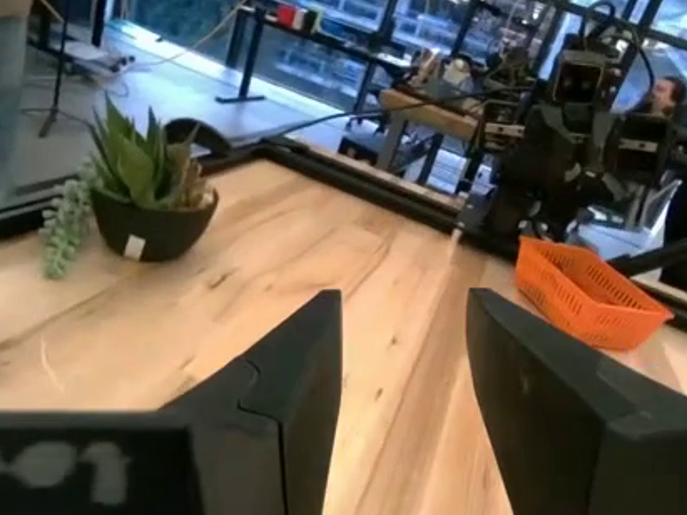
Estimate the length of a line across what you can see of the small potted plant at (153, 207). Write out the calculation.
Physical size ≈ 11.6 cm
Opposite edges: (152, 261), (156, 118)
Size in pixels = √((156 - 152)² + (261 - 118)²) = 143 px
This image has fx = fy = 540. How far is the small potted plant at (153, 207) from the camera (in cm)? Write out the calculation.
Distance from the camera = focal length × physical size / size in pixels = 540 × 11.6 / 143 = 43.8 cm
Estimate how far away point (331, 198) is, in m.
0.75
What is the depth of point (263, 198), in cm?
66.9
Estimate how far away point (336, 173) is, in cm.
80.9
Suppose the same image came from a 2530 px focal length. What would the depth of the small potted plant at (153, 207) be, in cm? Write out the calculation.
Distance from the camera = focal length × physical size / size in pixels = 2530 × 11.6 / 143 = 205.2 cm
